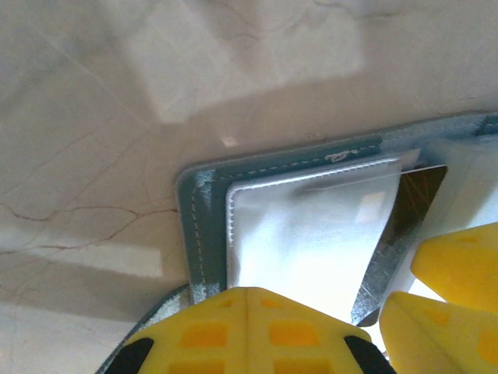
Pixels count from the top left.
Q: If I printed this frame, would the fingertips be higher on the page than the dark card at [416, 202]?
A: no
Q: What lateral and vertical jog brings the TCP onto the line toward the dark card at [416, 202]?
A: 5.4 centimetres right; 2.5 centimetres up
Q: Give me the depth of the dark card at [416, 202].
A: approx. 9.7 centimetres
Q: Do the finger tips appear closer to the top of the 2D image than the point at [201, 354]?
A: yes
